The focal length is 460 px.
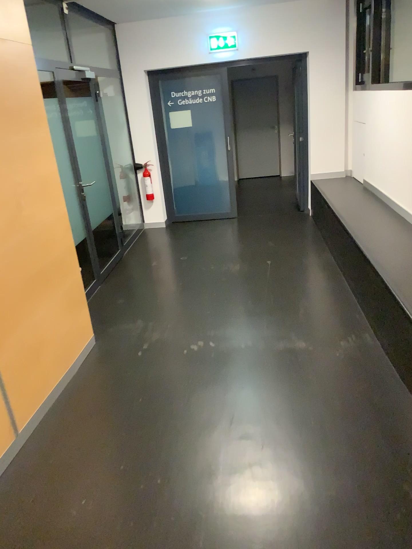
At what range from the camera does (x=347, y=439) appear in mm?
2150

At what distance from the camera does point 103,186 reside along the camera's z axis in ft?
16.0

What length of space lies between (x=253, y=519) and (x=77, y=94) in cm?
386

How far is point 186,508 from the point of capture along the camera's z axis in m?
1.84

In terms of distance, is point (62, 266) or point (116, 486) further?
point (62, 266)

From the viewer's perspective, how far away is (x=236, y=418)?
2.40 meters

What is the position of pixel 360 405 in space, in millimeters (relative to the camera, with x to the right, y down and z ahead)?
(822, 724, 2406)

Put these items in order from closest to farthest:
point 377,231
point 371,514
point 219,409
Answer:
point 371,514 → point 219,409 → point 377,231

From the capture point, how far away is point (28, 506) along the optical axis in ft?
6.31

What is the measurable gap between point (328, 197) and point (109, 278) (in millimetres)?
2450

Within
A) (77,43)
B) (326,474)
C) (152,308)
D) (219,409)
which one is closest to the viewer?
(326,474)

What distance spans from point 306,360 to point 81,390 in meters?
1.43

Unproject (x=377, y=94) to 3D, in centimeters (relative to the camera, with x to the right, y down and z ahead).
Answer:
(167, -169, 441)

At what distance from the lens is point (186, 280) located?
444 centimetres

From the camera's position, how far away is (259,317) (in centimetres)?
356

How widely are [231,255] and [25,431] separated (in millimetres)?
3051

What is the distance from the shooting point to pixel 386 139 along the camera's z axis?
4363 mm

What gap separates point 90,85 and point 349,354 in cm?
354

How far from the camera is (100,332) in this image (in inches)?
142

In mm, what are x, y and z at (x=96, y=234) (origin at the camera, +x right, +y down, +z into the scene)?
(-1099, -352, 4613)

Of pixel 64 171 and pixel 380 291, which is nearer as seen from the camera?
pixel 380 291

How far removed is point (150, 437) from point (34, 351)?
0.79 meters

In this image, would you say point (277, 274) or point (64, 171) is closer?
point (64, 171)
